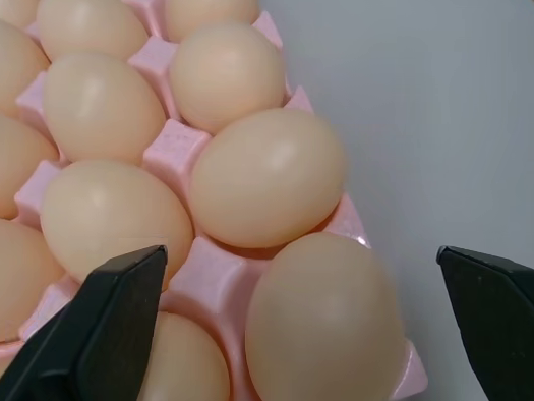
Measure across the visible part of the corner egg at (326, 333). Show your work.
Real size ≈ 3.7 cm
Endpoints: (245, 352), (400, 317)
Size in pixels = √((400 − 245)² + (352 − 317)²) = 159 px
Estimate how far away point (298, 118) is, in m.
0.110
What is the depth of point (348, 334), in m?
0.084
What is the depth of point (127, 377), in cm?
7.6
